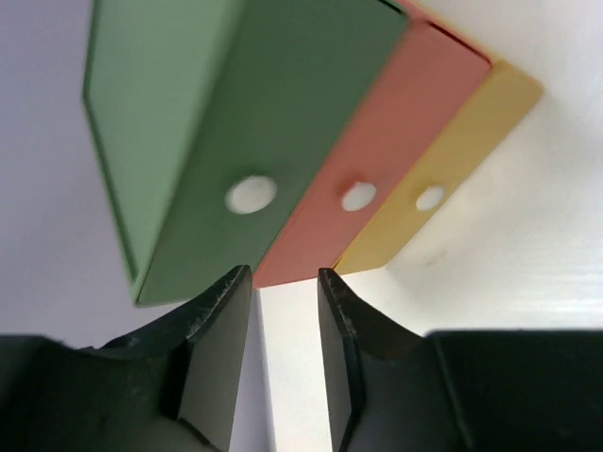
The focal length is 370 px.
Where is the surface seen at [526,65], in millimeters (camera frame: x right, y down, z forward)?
(155, -113, 247)

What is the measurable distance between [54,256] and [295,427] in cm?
34.6

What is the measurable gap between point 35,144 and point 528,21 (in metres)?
0.483

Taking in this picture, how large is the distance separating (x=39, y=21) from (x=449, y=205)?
498mm

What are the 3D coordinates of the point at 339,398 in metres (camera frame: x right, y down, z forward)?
(0.008, 0.034, 0.074)

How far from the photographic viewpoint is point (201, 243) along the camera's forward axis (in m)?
0.188

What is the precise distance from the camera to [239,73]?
123 mm

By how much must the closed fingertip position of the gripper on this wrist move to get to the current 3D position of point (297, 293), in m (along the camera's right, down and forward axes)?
(0.005, 0.057, 0.292)

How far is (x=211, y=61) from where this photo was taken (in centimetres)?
12.5

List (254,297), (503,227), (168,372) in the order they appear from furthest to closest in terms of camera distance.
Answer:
(254,297), (503,227), (168,372)

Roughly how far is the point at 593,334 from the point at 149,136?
0.608 feet

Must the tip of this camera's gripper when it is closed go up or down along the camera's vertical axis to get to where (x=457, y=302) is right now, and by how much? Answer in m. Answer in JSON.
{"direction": "down", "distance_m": 0.039}

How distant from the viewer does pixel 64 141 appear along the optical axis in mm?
429

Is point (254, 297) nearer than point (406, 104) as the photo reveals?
No

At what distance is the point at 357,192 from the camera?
8.39 inches

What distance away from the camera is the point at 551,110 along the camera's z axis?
236 mm

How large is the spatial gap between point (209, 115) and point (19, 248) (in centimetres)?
37.7

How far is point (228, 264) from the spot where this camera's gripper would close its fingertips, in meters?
0.075

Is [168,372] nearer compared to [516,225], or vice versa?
[168,372]

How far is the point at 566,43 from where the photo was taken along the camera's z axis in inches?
9.05

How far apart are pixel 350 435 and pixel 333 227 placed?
0.568ft

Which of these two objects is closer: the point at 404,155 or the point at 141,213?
the point at 141,213

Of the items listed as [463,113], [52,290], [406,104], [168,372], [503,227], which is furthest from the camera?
[52,290]

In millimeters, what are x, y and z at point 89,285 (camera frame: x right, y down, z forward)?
(-246, 64, 430)

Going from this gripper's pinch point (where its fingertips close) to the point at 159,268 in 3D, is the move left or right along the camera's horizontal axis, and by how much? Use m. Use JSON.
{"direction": "left", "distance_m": 0.065}

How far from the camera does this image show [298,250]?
9.60 inches

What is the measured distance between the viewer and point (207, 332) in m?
0.082
